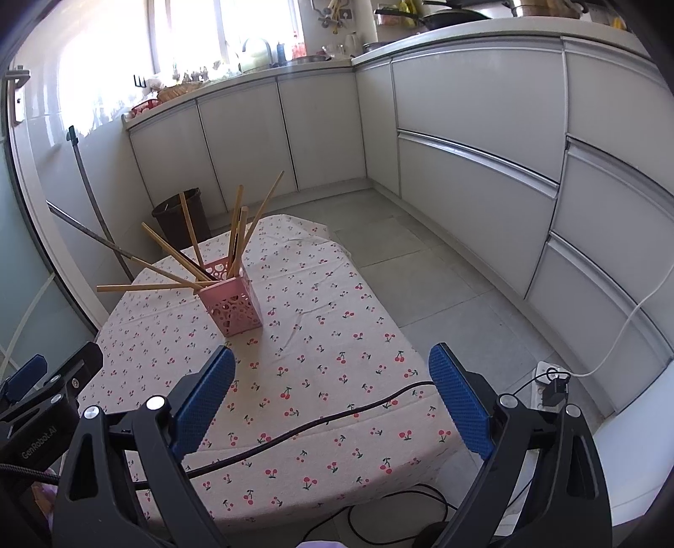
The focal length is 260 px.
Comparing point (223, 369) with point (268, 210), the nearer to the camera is point (223, 369).
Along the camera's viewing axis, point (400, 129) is 901 mm out.
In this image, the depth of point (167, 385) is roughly 320 mm.
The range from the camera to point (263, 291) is 466 mm.
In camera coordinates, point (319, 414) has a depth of 275 mm.
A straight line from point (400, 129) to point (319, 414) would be 1028 mm long.
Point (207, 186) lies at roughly 1185 mm from the camera.
